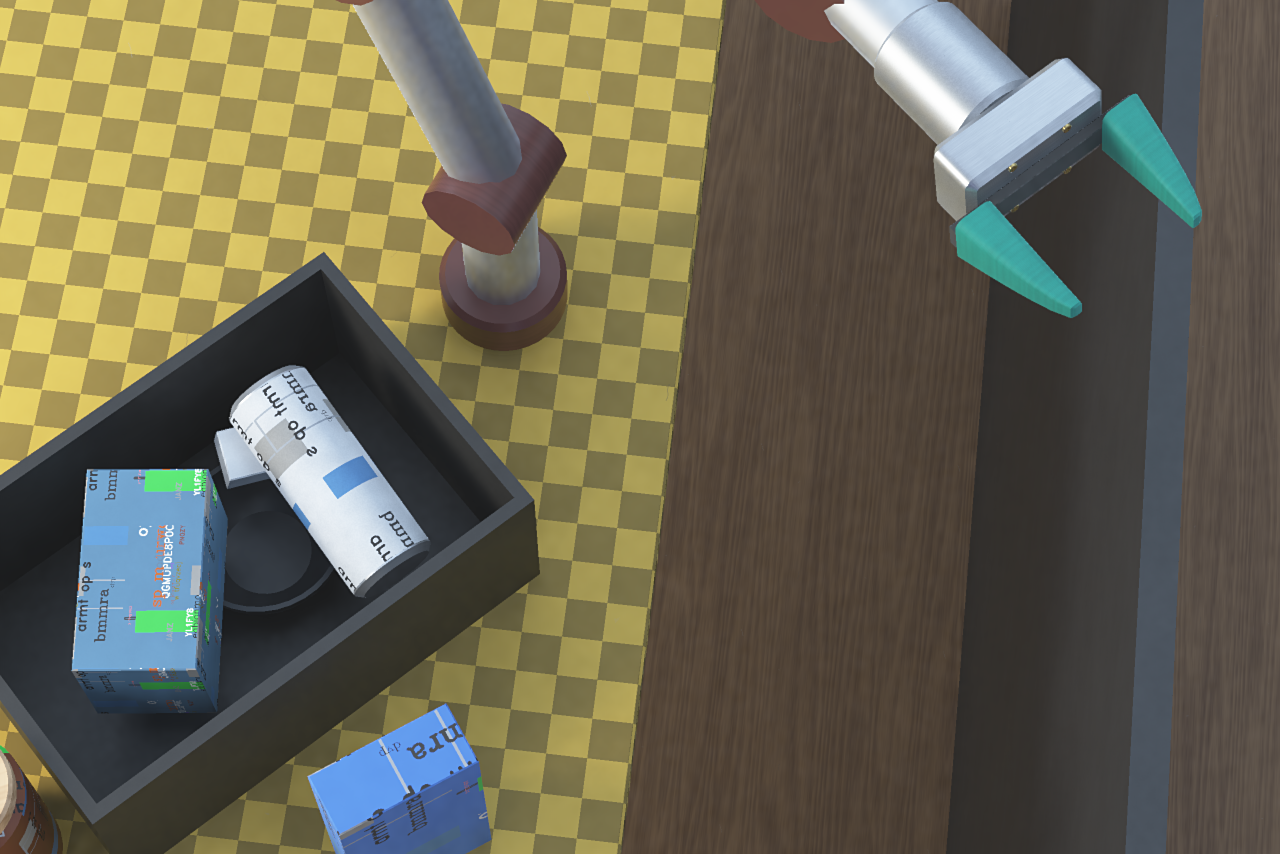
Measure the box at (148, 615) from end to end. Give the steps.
Actual size ≈ 14.0 cm
Edge pixels: (143, 712), (156, 469)
Size in the image = √((156 - 143)² + (712 - 469)²) = 243 px
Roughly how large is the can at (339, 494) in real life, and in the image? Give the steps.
Actual size ≈ 13.9 cm
Edge pixels: (258, 381), (400, 579)
Size in the image = √((400 - 258)² + (579 - 381)²) = 244 px
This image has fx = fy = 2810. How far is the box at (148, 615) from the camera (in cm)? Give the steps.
Depth = focal length · actual size / size in the image = 2810 · 14.0 / 243 = 161.9 cm
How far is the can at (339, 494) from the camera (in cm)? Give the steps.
Depth = focal length · actual size / size in the image = 2810 · 13.9 / 244 = 160.1 cm
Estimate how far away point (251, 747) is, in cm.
158.3
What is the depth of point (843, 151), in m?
2.734
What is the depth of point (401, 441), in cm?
172.3
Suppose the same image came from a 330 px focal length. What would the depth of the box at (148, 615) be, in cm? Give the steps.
Depth = focal length · actual size / size in the image = 330 · 14.0 / 243 = 19.0 cm
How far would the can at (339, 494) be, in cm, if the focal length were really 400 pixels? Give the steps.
Depth = focal length · actual size / size in the image = 400 · 13.9 / 244 = 22.8 cm
